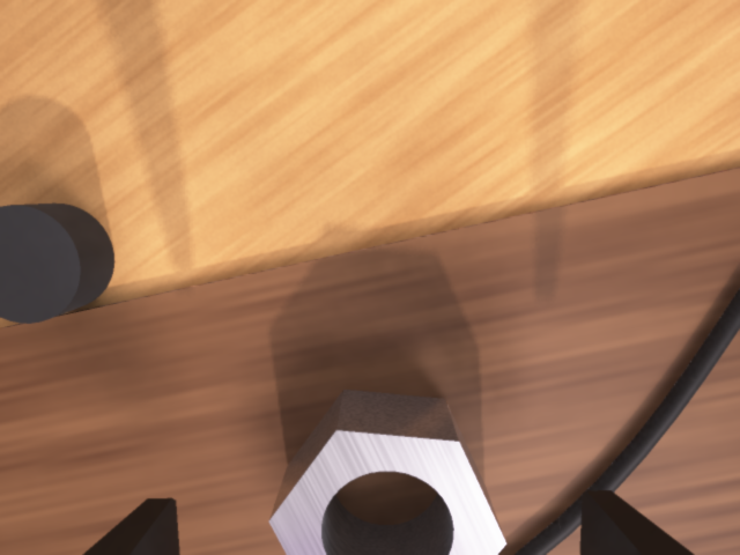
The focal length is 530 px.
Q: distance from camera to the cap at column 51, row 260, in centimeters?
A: 10.1 centimeters
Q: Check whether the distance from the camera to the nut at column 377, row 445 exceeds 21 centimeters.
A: no
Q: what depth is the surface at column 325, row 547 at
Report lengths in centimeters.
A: 10.1 centimeters
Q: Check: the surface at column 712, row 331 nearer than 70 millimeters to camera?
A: no
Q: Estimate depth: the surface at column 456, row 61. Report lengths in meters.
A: 0.107 meters
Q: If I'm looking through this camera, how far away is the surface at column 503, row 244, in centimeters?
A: 11.1 centimeters
